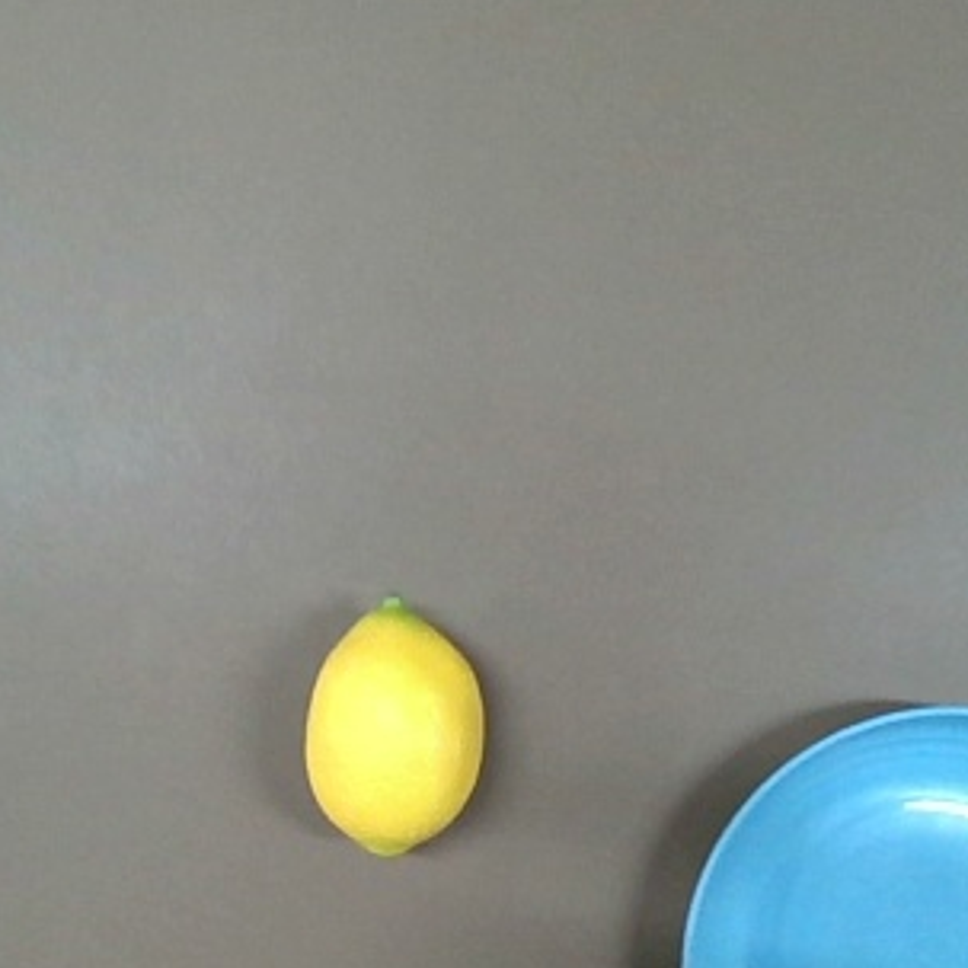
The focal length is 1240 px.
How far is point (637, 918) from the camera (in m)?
0.48
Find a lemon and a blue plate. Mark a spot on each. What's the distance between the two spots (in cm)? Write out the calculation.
Lemon: at (394, 717), depth ≈ 42.7 cm
Blue plate: at (956, 918), depth ≈ 47.3 cm
Gap in the image plane ≈ 23.1 cm
Depth gap = 47.3 − 42.7 = 4.6 cm
Total distance = √(gap in the image plane² + depth gap²) = √(23.1² + 4.6²) = 23.6 cm
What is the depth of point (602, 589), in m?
0.48
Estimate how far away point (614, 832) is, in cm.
48.2
